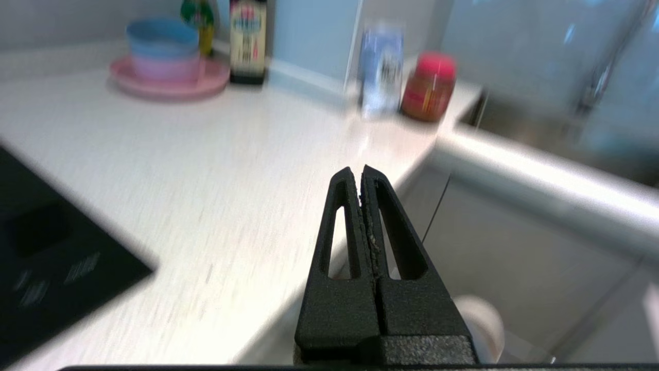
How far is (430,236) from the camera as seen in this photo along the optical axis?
2.157 ft

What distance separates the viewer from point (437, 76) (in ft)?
1.79

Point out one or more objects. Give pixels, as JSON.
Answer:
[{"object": "black hob", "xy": [46, 248]}, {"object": "countertop", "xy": [205, 170]}, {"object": "white bowl", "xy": [484, 322]}, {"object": "blue carton", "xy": [379, 72]}, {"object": "red-lidded jar", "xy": [430, 86]}, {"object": "pink plate", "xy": [166, 85]}]
